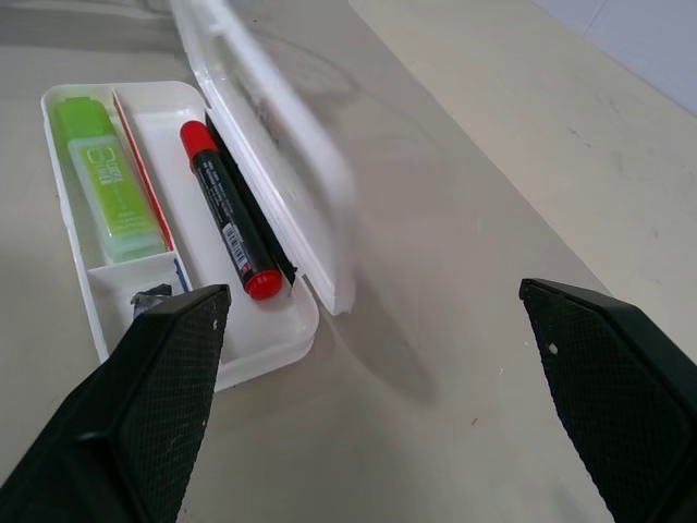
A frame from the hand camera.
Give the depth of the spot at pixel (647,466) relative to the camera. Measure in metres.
0.06 m
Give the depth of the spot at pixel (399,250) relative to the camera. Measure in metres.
0.24 m
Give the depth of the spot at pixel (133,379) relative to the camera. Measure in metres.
0.06 m
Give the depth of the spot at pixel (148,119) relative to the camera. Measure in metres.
0.26 m
